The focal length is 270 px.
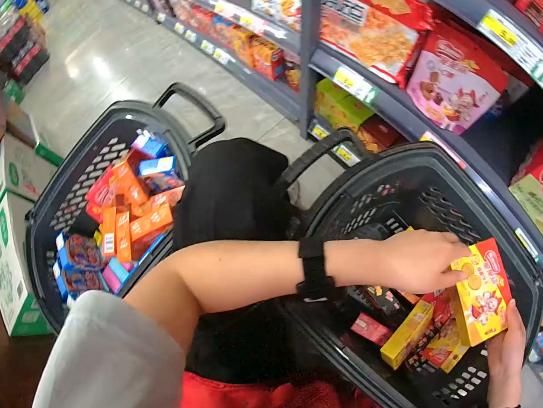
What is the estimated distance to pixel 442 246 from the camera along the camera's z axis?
22.7cm

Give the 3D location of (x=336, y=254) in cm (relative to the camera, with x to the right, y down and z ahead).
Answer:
(5.8, 4.5, 23.0)

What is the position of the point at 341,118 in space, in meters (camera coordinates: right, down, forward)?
(0.177, -0.223, 0.650)

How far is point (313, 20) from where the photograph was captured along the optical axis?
1.345ft

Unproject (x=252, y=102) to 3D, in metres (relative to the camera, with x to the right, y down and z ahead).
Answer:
(-0.078, -0.370, 0.929)

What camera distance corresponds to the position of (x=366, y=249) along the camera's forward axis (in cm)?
23.0

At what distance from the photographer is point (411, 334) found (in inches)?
16.84

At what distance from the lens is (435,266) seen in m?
0.22

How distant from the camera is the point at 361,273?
0.22 meters

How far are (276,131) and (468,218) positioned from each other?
0.65 metres

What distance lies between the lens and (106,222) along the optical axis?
494 mm

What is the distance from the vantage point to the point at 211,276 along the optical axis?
232 millimetres

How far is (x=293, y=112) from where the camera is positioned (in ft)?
2.58

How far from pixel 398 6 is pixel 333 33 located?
0.17 m

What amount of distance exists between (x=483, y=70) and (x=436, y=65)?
3.20 inches

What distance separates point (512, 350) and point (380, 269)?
261 mm

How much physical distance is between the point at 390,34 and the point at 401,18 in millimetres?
48
